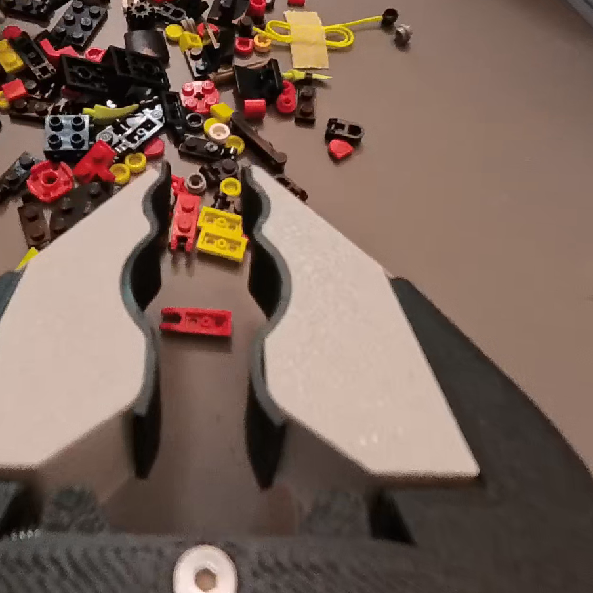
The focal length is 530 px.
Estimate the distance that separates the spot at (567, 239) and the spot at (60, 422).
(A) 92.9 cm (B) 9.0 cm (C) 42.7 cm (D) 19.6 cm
(D)
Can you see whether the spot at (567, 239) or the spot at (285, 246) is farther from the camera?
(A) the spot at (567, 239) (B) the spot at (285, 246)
(A)
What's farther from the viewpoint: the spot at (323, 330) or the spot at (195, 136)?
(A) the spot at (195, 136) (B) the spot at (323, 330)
(A)
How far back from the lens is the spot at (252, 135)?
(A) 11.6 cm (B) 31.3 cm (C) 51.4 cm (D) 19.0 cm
(D)
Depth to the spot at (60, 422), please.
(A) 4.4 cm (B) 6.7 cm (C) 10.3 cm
(B)
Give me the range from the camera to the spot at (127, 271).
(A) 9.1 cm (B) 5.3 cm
(A)
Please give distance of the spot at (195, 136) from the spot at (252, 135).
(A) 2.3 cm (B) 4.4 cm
(A)
